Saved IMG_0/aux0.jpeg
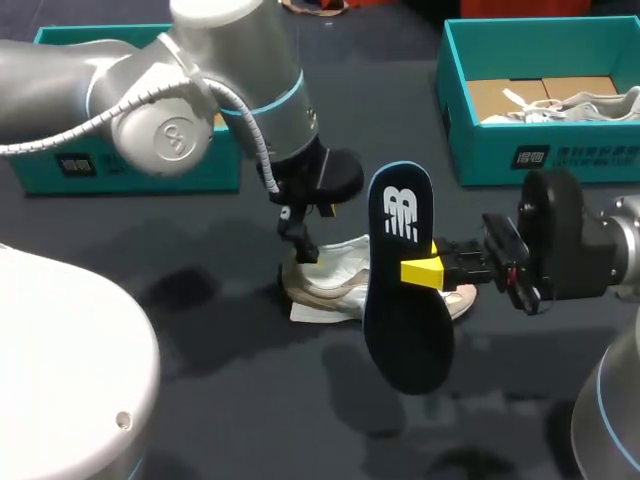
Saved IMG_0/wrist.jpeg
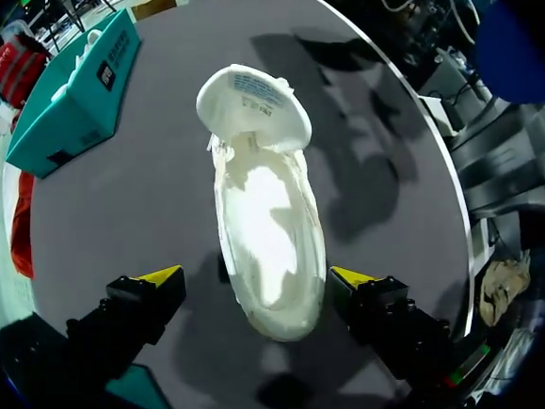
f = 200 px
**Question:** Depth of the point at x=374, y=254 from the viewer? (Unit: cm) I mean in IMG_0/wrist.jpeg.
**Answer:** about 23.9 cm

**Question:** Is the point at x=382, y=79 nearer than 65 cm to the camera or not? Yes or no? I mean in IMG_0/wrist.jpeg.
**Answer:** yes

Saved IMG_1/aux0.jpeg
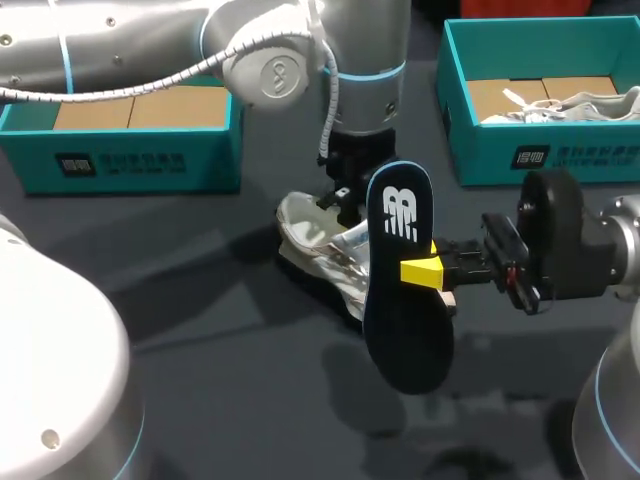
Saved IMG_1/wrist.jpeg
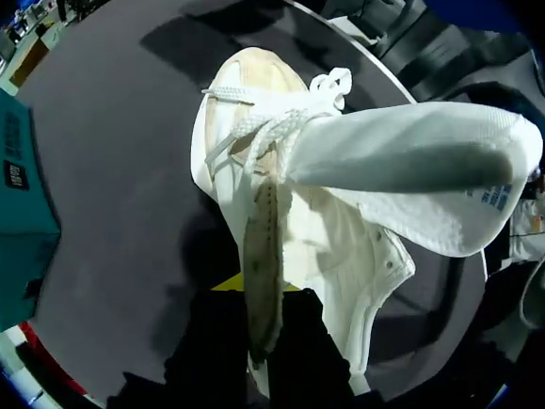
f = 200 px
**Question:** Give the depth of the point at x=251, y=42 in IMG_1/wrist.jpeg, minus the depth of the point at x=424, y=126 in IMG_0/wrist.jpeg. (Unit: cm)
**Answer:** -5.8 cm

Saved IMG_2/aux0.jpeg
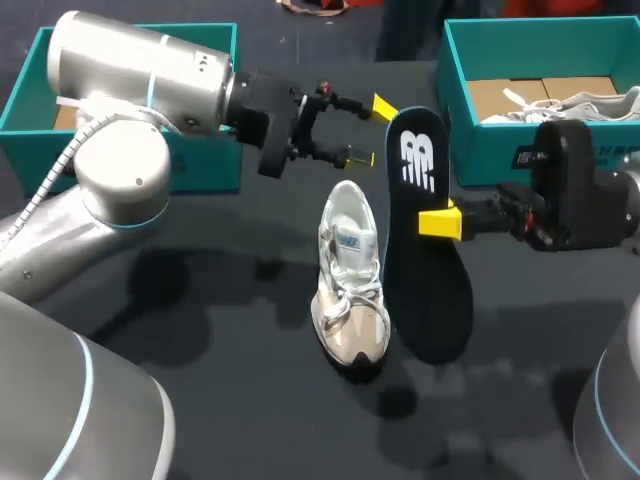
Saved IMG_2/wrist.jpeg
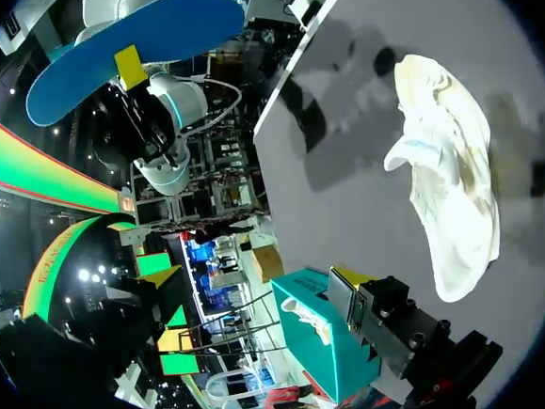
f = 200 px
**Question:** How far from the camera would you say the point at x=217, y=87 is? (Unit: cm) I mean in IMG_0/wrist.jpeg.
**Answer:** about 9.1 cm

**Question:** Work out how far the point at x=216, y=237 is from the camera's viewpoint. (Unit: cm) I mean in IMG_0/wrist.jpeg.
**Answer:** about 23.4 cm

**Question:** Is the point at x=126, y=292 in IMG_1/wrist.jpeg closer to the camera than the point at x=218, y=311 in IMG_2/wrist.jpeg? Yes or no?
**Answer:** yes

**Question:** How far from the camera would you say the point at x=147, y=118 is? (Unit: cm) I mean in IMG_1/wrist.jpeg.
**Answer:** about 20.5 cm

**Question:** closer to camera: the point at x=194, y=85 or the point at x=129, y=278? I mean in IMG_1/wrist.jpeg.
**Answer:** the point at x=129, y=278

